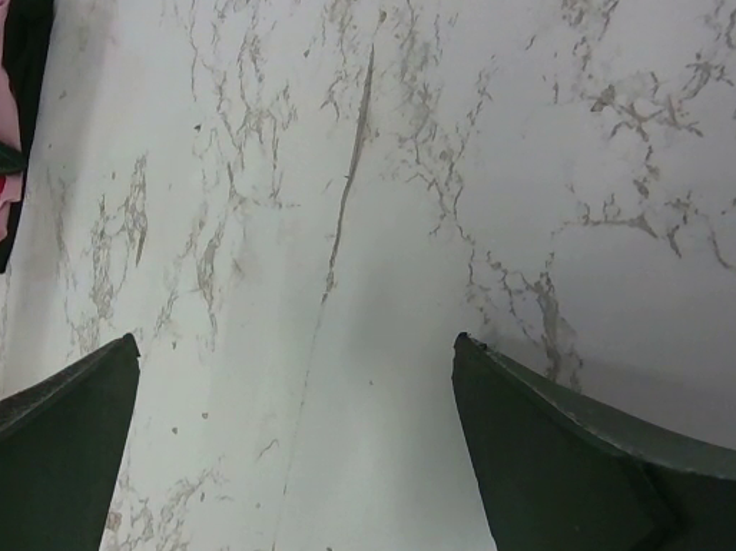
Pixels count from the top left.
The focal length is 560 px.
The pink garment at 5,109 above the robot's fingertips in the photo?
yes
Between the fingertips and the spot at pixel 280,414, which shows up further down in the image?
the spot at pixel 280,414
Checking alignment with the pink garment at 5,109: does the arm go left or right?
left
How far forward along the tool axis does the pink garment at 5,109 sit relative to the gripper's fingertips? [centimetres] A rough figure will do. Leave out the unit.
29
